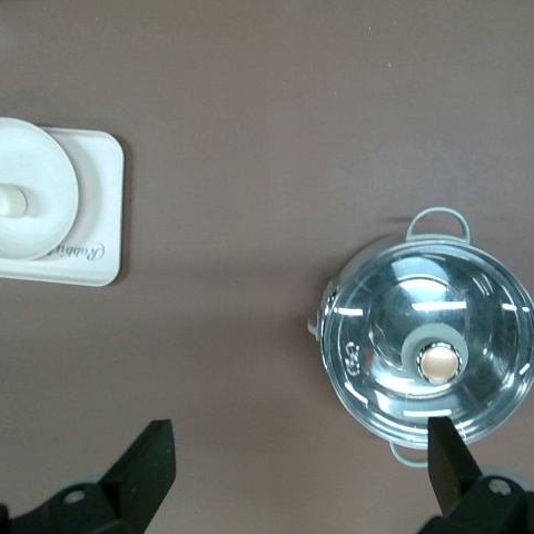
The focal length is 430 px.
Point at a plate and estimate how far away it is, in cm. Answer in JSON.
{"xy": [13, 152], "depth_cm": 61.6}
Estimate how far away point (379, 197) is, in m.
0.597
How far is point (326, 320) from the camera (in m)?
0.496
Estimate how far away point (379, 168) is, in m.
0.592
